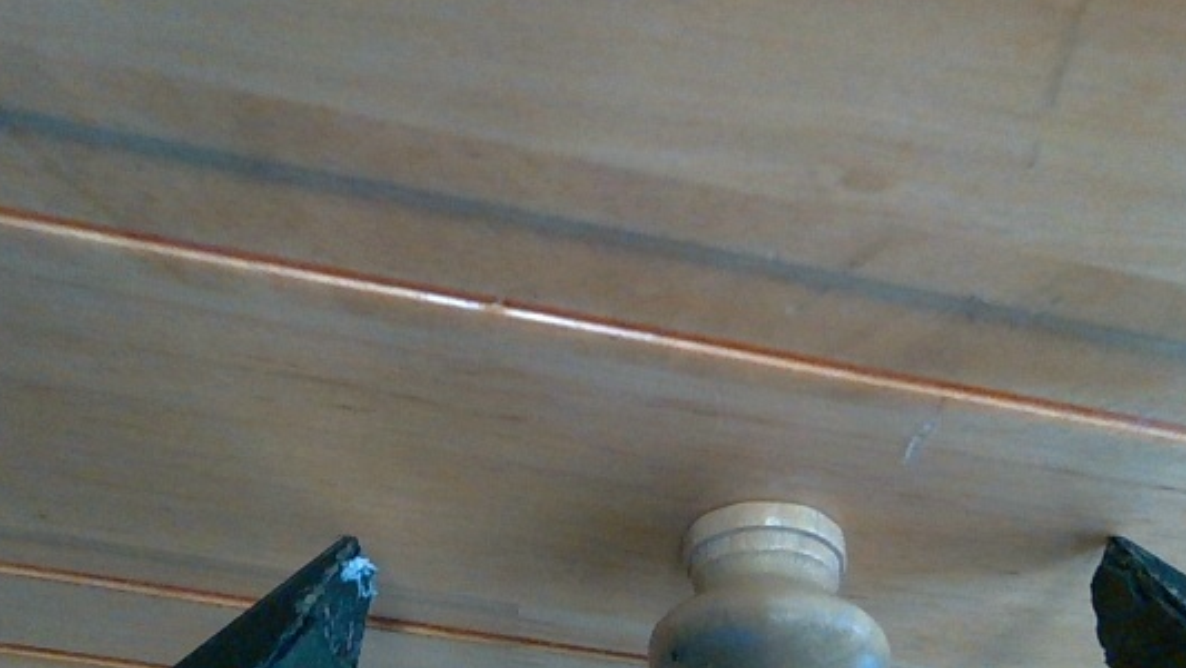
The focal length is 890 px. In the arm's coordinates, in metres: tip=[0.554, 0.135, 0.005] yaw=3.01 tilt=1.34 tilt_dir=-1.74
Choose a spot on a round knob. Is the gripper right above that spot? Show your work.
Round knob: pixel (771, 624)
Going straight down, the gripper lands at: (714, 559)
Gap right in the picture ~ 0.003 m
Gap up in the picture ~ -0.013 m
Picture right, in the arm's axes = (cos(yaw), sin(yaw)) = (cos(3.01), sin(3.01)) = (-0.991, 0.131)
Picture up, in the arm's axes = (-sin(yaw), cos(yaw)) = (-0.131, -0.991)
Move = gap right * picture right + gap up * picture up = 0.003 * (-0.991, 0.131) + (-0.013) * (-0.131, -0.991) = (-0.001, 0.013) m
Goal = tip + move = (0.554, 0.135) + (-0.001, 0.013) = (0.553, 0.148) m
Distance to move = sqrt((-0.001)**2 + 0.013**2) = 0.013 m
Lined up (within 0.02 m)? 0.013 < 0.02, so yes
